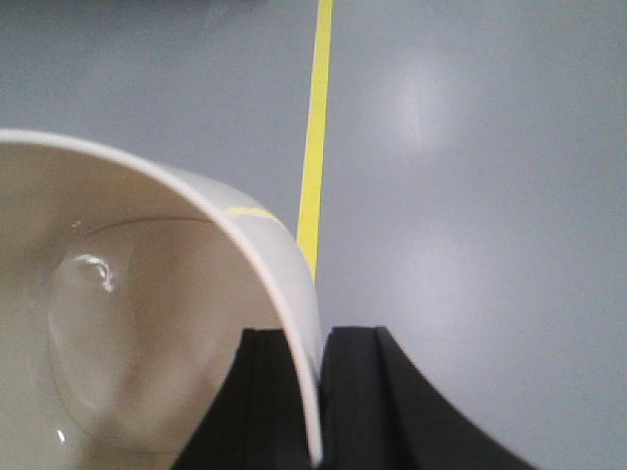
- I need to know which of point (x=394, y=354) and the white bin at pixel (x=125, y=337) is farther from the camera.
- The white bin at pixel (x=125, y=337)
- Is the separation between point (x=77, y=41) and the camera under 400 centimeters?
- Yes
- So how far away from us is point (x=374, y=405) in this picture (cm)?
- 9.5 centimeters
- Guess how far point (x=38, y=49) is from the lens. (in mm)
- 1865 millimeters
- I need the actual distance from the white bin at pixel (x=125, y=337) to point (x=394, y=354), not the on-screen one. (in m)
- 0.128 meters
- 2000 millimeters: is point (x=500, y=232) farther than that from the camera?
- No
